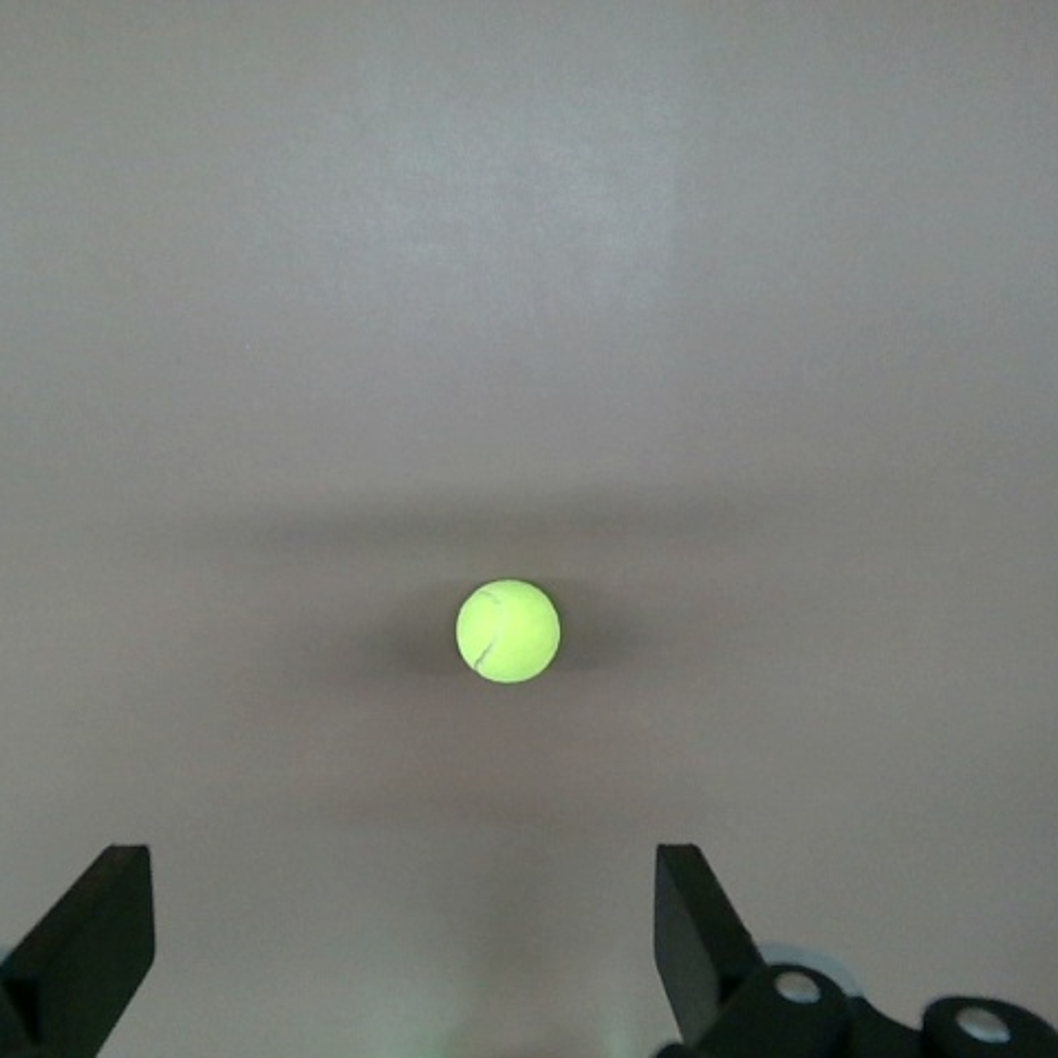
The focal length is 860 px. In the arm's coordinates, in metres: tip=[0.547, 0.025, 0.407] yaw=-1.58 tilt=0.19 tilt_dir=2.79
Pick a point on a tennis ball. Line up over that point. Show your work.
Tennis ball: pixel (510, 633)
Going straight down, the gripper lands at: (484, 468)
Offset right in the picture ~ 0.018 m
Offset up in the picture ~ -0.085 m
Picture right, in the arm's axes = (cos(yaw), sin(yaw)) = (cos(-1.58), sin(-1.58)) = (-0.009, -1.000)
Picture up, in the arm's axes = (-sin(yaw), cos(yaw)) = (1.000, -0.009)
Move = offset right * picture right + offset up * picture up = 0.018 * (-0.009, -1.000) + (-0.085) * (1.000, -0.009) = (-0.085, -0.017) m
Goal = tip + move = (0.547, 0.025) + (-0.085, -0.017) = (0.462, 0.008) m
Distance to move = sqrt((-0.085)**2 + (-0.017)**2) = 0.087 m
Lined up before the move (within 0.02 m)? 0.087 >= 0.02, so no
